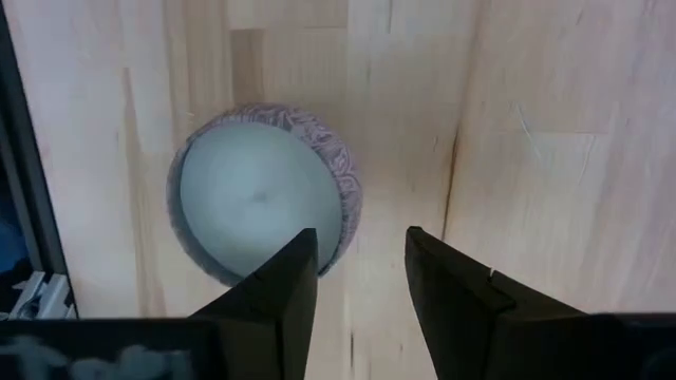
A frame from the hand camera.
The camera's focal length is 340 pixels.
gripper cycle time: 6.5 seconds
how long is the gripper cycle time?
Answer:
6.5 seconds
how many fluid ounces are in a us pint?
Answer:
there are 16 us fluid ounces in a us pint.
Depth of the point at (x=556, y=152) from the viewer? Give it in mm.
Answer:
117 millimeters
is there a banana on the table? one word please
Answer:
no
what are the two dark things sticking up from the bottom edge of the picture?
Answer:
those are the black fingers of the gripper.
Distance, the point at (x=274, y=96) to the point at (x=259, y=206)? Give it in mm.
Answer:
41 millimeters
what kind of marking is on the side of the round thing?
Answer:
it has a swirly purple and pale pattern.
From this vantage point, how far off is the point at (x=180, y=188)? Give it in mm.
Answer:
127 millimeters
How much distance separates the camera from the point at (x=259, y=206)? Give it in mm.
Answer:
126 millimeters
